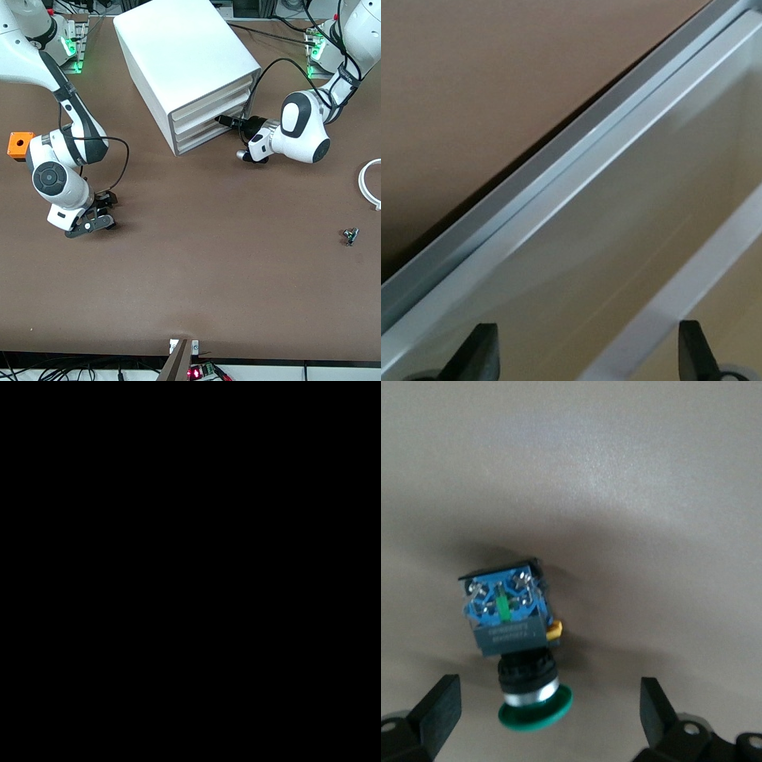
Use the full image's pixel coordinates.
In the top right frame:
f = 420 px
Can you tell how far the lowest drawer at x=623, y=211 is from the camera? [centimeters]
21.3
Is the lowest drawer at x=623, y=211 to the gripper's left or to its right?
right
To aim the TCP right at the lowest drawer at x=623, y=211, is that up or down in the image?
up
